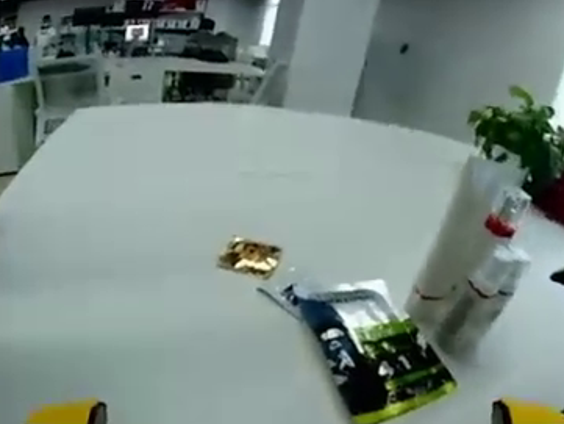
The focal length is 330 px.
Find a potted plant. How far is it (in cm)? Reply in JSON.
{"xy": [524, 132], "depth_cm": 77.9}
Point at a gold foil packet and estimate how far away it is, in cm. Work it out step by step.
Location: (246, 255)
Opposite edges: (223, 250), (276, 264)
Apparent size = √((276 − 223)² + (264 − 250)²) = 55 px
Actual size ≈ 6.5 cm
Depth = focal length × actual size / apparent size = 330 × 6.5 / 55 = 39.0 cm
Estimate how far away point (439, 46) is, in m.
2.507
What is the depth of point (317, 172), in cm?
65.5
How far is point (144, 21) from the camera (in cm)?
353.1
